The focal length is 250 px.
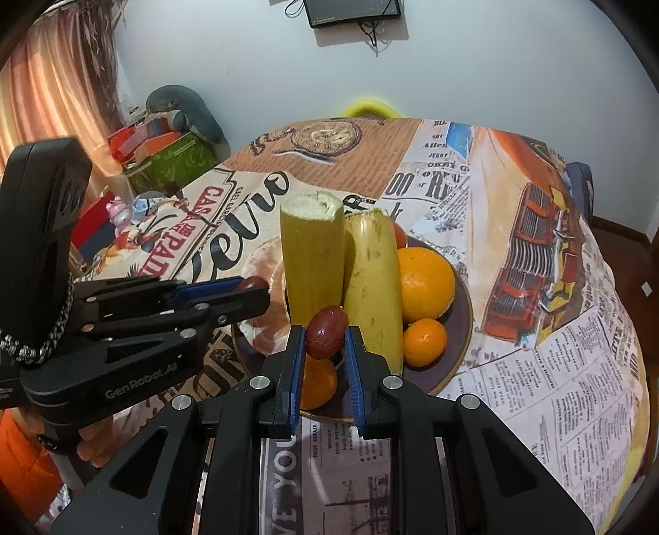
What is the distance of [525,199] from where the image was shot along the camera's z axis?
0.234 m

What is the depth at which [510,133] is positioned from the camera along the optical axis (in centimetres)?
33.1

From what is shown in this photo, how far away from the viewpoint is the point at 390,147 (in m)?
0.389

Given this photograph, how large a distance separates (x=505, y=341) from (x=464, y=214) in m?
0.154

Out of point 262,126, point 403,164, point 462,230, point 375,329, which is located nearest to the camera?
point 375,329

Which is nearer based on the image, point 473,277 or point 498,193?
point 473,277

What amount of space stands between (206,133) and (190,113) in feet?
0.564

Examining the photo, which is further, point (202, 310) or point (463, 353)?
point (463, 353)

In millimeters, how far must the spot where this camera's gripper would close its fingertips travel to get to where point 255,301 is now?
48

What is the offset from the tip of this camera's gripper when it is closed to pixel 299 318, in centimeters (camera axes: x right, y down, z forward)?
(-1.5, -0.9, 2.1)

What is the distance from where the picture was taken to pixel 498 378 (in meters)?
0.137

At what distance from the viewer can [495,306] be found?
0.175m

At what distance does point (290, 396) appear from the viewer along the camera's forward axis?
0.073 meters

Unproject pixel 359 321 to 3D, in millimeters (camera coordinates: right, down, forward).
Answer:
(21, 27, 140)

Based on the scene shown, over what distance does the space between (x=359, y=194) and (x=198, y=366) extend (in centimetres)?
29.6

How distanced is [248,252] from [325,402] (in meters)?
0.207

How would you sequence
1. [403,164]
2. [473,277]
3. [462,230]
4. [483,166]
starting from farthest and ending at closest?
[403,164]
[483,166]
[462,230]
[473,277]

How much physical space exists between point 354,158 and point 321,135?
4.03 inches

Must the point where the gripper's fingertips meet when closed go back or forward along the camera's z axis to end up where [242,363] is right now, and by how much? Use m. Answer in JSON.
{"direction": "forward", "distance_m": 0.035}

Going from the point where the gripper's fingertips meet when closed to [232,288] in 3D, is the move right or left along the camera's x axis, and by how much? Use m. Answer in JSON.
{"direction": "left", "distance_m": 0.061}

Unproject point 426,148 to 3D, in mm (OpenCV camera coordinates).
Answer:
(174, -206, 362)

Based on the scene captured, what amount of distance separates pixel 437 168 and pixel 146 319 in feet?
1.218

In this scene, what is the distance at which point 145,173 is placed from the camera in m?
1.120

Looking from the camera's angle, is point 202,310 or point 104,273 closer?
point 202,310

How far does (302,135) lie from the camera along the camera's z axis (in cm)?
43.2

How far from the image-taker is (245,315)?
13.9cm

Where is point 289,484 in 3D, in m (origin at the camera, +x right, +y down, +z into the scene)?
(-0.021, 0.136, 0.120)
